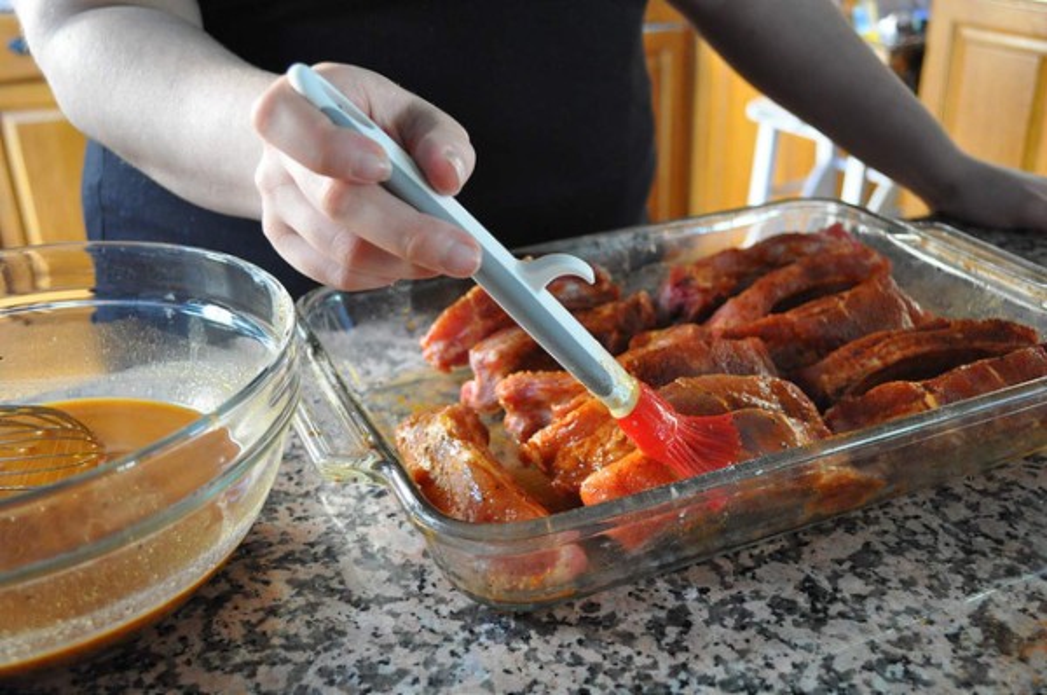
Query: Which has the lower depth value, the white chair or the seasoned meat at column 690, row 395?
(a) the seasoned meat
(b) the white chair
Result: (a)
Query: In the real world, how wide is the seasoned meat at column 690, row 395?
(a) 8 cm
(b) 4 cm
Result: (b)
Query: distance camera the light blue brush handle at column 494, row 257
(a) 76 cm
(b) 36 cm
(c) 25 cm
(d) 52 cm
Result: (d)
